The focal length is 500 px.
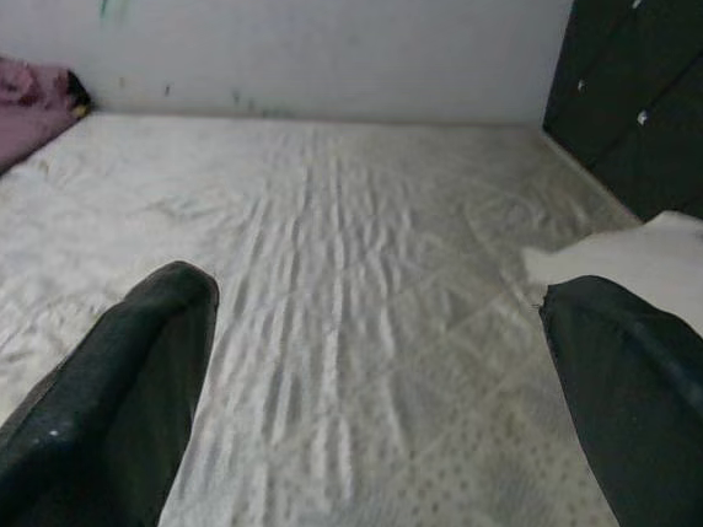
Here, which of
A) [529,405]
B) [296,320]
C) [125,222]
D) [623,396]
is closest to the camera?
[623,396]

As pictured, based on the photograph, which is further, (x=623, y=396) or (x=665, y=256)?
(x=665, y=256)

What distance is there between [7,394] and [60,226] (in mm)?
391

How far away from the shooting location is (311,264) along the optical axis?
2.597 feet

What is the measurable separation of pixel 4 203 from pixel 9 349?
444 millimetres

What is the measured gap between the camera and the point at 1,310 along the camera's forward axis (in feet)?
2.19

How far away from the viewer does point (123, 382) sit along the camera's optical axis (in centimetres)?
6.2

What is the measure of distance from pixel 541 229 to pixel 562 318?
90.1 cm

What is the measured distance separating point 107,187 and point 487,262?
74.2cm

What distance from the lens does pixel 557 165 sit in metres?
1.20

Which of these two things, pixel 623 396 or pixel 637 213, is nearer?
pixel 623 396

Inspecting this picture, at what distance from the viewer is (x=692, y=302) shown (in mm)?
508

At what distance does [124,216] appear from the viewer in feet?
2.93

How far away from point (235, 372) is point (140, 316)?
544mm

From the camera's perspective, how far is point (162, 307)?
0.250 feet

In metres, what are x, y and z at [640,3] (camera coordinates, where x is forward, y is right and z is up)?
(0.987, 0.561, 0.506)

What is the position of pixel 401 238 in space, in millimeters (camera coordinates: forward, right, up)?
(879, 87, 43)

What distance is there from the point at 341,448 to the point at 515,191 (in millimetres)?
748

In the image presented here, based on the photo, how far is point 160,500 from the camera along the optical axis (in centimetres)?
7.7

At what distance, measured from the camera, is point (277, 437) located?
0.52 meters

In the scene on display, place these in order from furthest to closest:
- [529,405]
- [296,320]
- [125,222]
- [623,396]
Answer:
[125,222]
[296,320]
[529,405]
[623,396]

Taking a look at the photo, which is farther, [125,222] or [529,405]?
[125,222]

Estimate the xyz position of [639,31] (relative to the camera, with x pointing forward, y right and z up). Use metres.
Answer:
(0.985, 0.559, 0.451)
